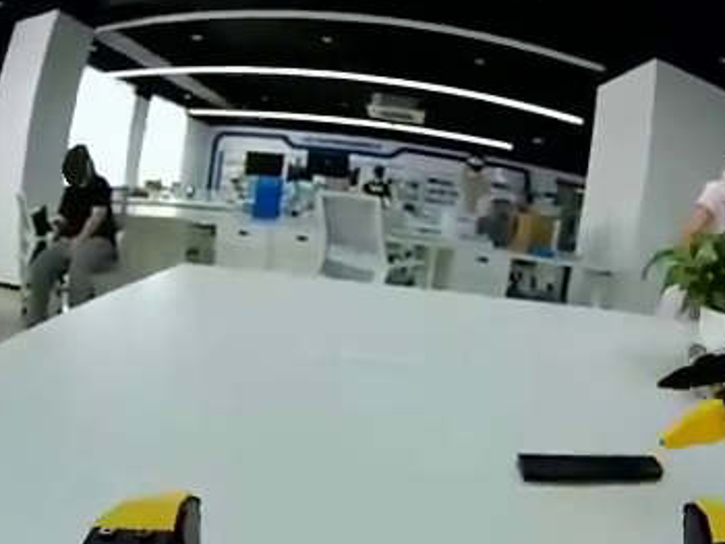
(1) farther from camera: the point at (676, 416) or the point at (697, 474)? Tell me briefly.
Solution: That would be the point at (676, 416).
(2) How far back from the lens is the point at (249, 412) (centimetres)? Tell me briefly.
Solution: The depth is 43.8 centimeters.
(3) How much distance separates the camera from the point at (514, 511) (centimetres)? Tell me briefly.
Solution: Its depth is about 29.8 centimeters.
